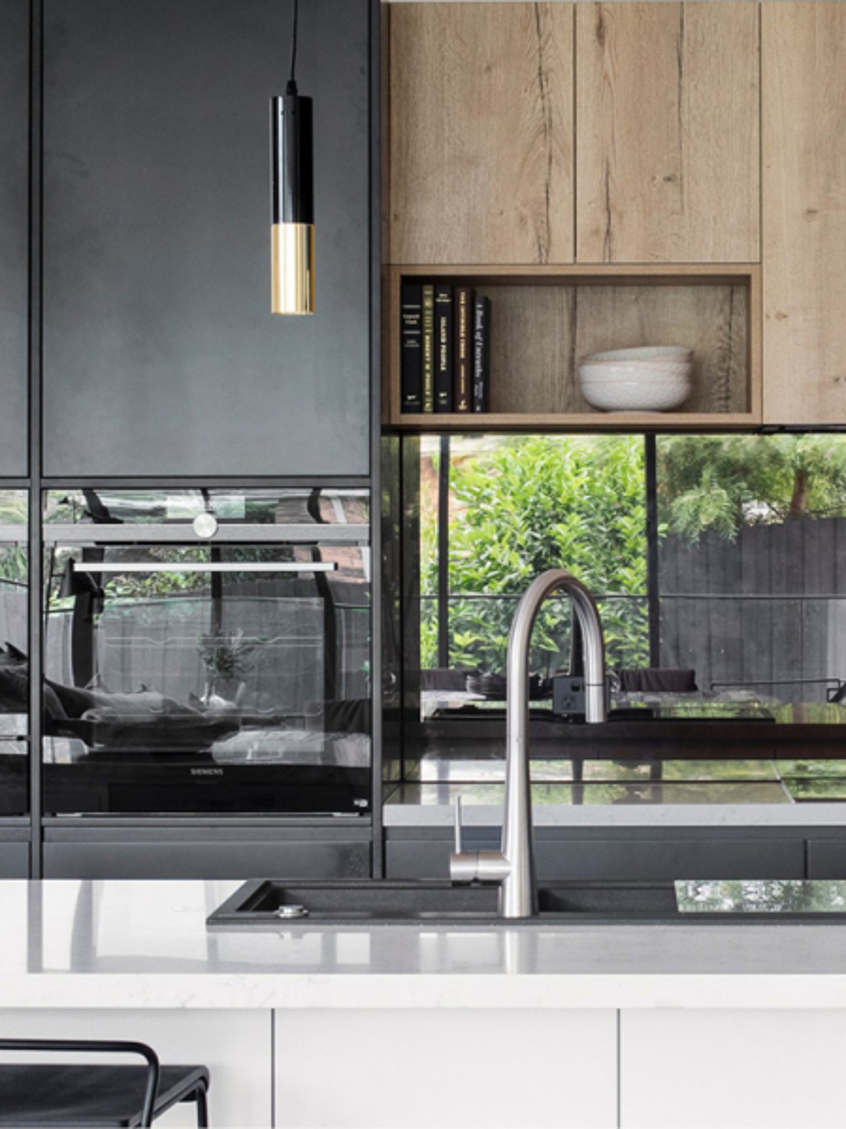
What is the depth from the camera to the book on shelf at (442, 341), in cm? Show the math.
Opposite edges: (439, 285), (441, 412)
True size across the line of sight ≈ 24.0 cm
Size in the image = √((441 - 439)² + (412 - 285)²) = 127 px
Focal length ≈ 1920 px
Distance = focal length · true size / size in the image = 1920 · 24.0 / 127 = 362.8 cm
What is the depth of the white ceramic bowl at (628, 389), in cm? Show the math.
Opposite edges: (579, 387), (693, 387)
True size across the line of sight ≈ 21.7 cm
Size in the image = 693 - 579 = 114 px
Distance = focal length · true size / size in the image = 1920 · 21.7 / 114 = 365.5 cm
